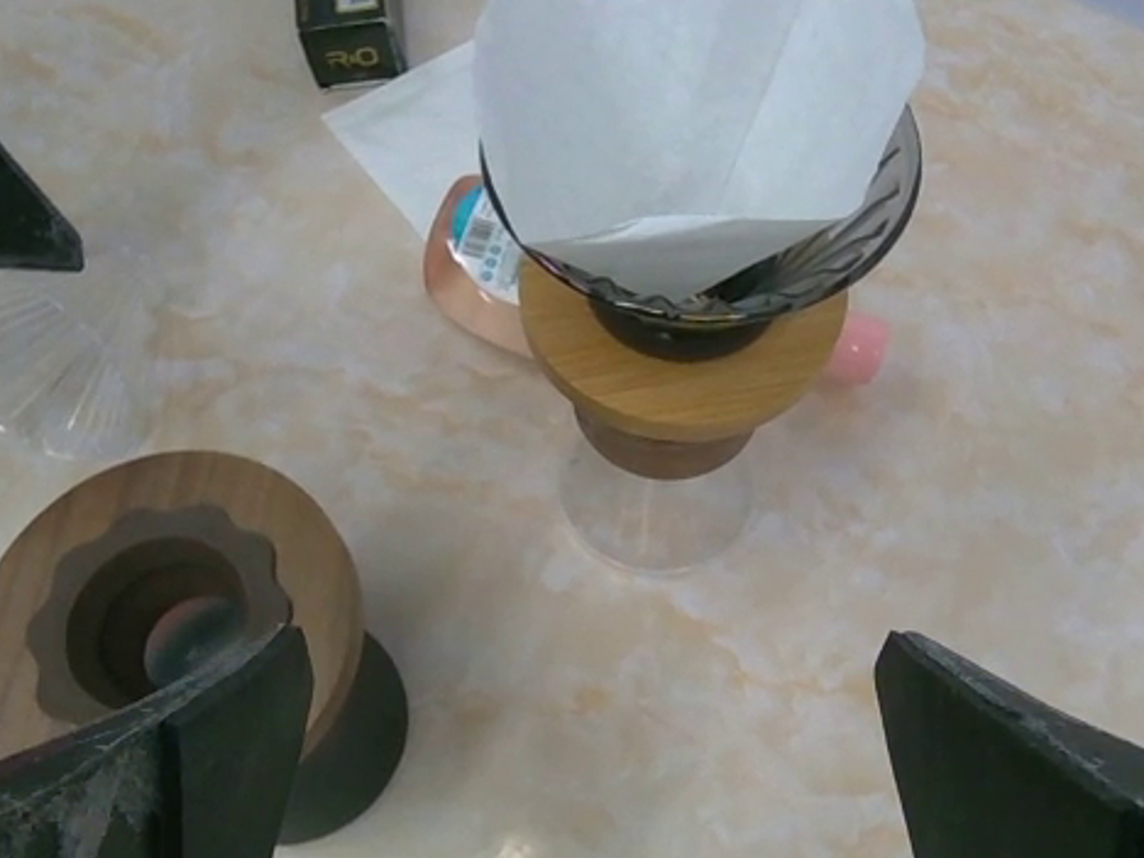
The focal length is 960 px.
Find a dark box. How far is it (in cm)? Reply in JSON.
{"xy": [350, 23], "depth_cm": 47.7}
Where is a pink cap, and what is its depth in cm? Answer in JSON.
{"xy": [854, 365], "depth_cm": 41.0}
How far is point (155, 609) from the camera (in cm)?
26.6
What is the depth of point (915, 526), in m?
0.42
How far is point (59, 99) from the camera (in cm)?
51.1
